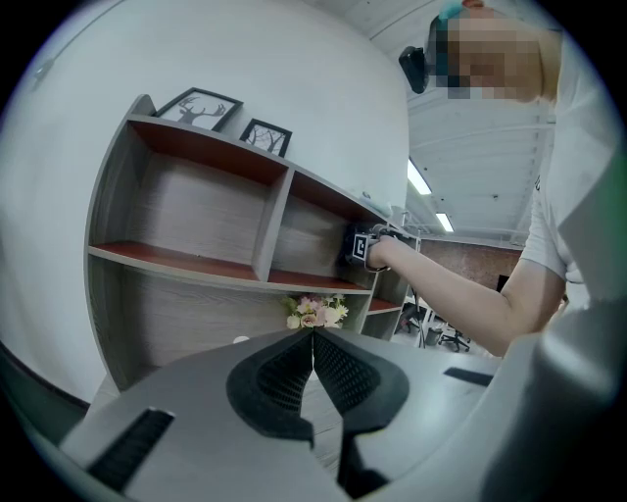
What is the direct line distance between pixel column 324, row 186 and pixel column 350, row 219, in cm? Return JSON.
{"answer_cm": 21.9}

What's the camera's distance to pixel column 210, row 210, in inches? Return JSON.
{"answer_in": 11.1}

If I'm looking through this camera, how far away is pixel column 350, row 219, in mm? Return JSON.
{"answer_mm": 480}

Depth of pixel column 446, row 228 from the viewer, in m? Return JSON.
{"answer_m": 3.784}

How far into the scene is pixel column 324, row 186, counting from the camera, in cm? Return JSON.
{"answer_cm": 28.6}

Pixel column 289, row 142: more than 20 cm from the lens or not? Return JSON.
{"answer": true}

